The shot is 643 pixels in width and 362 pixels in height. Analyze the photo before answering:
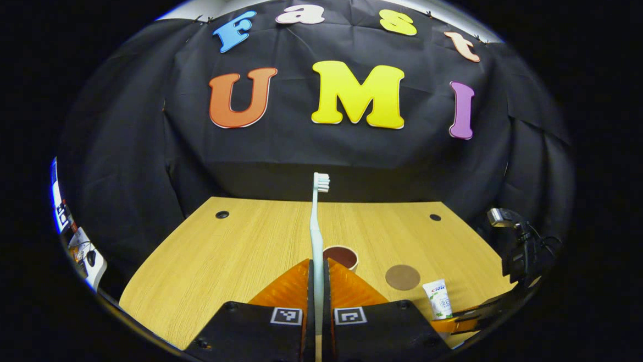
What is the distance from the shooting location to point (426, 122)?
1.789 feet

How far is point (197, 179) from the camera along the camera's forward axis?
0.627 m

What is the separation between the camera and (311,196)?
26.25 inches

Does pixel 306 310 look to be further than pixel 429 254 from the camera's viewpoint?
No

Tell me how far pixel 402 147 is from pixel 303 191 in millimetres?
413

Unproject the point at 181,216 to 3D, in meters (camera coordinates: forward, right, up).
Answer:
(0.619, -0.664, -0.178)

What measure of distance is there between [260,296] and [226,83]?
0.755 m

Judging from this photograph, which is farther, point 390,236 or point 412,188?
point 412,188

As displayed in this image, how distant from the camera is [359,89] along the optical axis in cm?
52.1

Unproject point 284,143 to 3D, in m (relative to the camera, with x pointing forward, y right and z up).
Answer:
(0.593, -0.129, 0.151)

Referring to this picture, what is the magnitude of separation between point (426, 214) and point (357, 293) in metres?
0.637

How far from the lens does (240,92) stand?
1.752 ft

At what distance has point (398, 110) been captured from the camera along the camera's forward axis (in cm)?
53.9

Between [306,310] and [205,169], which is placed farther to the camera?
[205,169]

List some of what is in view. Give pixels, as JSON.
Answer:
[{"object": "toothbrush", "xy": [315, 230]}]

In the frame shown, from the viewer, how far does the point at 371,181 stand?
636mm

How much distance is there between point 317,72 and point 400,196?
620 mm

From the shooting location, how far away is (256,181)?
0.641 metres
